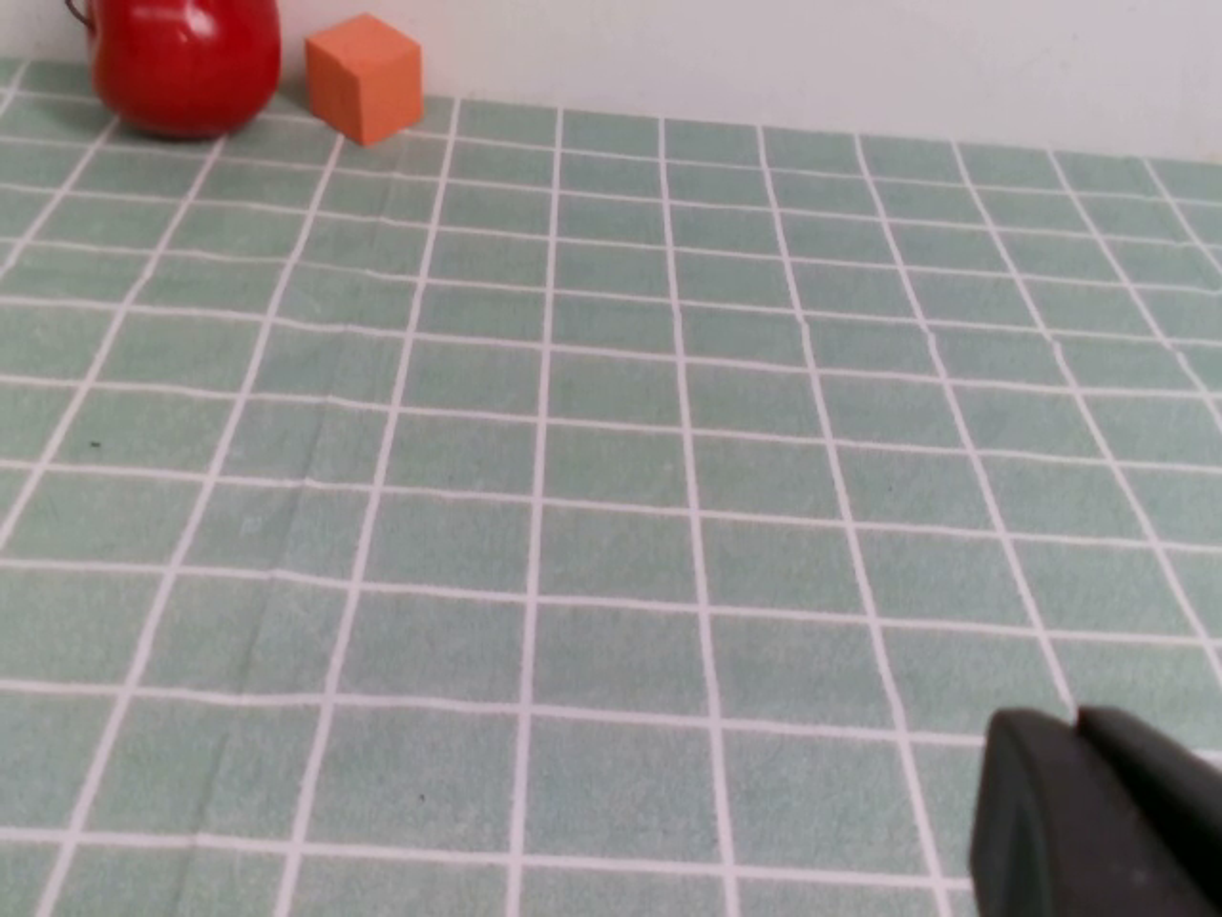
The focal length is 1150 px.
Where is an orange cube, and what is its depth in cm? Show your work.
Location: (363, 65)
Opposite edges: (309, 81), (421, 77)
Size in pixels = √((421 − 309)² + (81 − 77)²) = 112 px
Actual size ≈ 4.7 cm
Depth = focal length × actual size ÷ size in pixels = 1150 × 4.7 ÷ 112 = 48.3 cm
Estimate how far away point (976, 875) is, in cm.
11.6
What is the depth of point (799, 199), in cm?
48.4
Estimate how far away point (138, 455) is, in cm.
33.4
